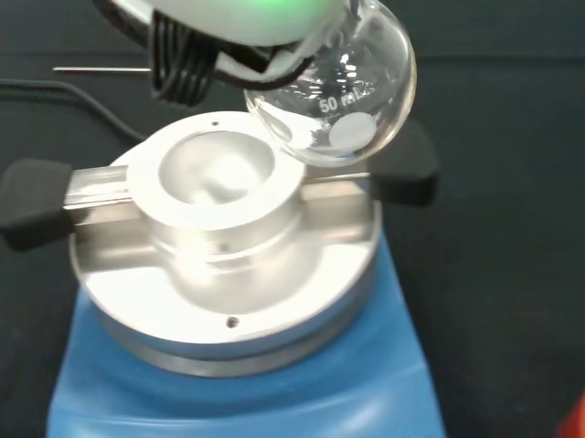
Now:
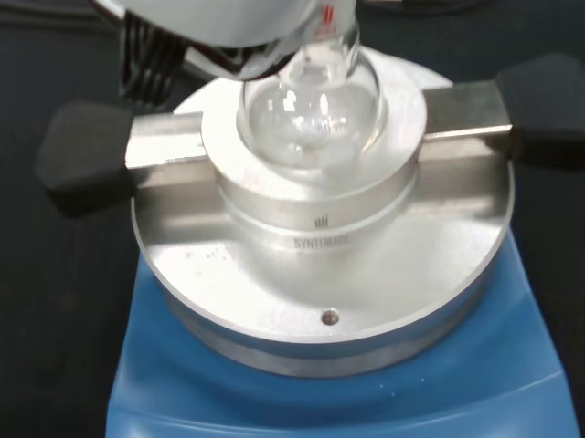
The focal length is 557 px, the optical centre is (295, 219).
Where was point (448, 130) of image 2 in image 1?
[323, 176]
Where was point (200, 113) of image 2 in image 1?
[126, 166]
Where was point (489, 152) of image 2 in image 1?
[355, 192]
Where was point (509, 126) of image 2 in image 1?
[368, 173]
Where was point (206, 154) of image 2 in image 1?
[130, 196]
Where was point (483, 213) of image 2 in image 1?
[355, 238]
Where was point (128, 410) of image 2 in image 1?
[69, 411]
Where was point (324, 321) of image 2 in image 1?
[228, 325]
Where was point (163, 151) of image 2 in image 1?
[96, 196]
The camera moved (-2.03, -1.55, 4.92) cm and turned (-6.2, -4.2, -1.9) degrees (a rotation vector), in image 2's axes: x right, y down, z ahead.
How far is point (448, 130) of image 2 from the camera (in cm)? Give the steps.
Match in image 1: (323, 176)
Lens distortion: small
Corrected for the turn = (323, 176) rotated by (6.2, 4.2, 1.9) degrees = (367, 116)
Parallax in x = 367 - 448 = -81 px
Pixels from centre = 367 - 295 = 72 px
Depth = (focal length * move right - pixels from centre * move ahead) / parallax = (557 * (-2.03) - 72 * 4.92) / (-81) = (-1130.71 - 354.24) / (-81) = -1484.95 / (-81) = 18.3 cm
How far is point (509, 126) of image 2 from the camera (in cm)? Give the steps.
Match in image 1: (368, 173)
Lens distortion: small
Corrected for the turn = (368, 173) rotated by (6.2, 4.2, 1.9) degrees = (414, 114)
Parallax in x = 414 - 509 = -95 px
Pixels from centre = 414 - 295 = 119 px
Depth = (focal length * move right - pixels from centre * move ahead) / parallax = (557 * (-2.03) - 119 * 4.92) / (-95) = (-1130.71 - 585.48) / (-95) = -1716.19 / (-95) = 18.1 cm
